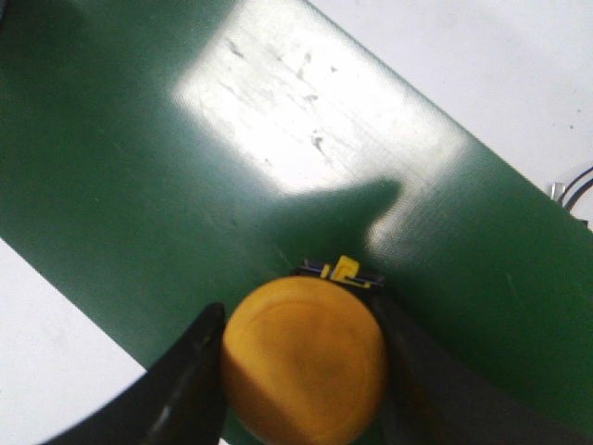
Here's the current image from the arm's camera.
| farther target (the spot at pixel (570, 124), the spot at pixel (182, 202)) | the spot at pixel (570, 124) |
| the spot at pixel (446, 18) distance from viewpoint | 237 mm |
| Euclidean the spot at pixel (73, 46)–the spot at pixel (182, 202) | 76 mm |
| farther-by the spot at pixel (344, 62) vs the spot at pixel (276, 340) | 78 mm |
